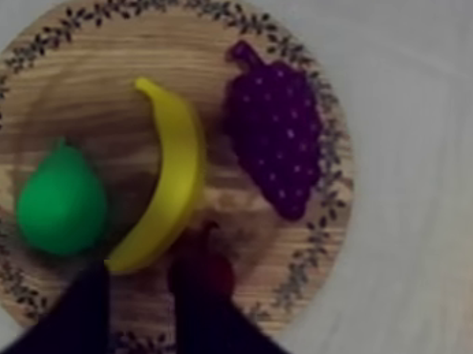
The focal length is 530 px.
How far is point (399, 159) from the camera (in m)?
0.398
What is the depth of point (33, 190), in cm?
35.5
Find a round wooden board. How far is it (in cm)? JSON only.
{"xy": [155, 30], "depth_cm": 40.8}
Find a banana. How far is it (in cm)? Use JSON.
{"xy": [159, 228], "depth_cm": 36.4}
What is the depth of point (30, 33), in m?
0.408
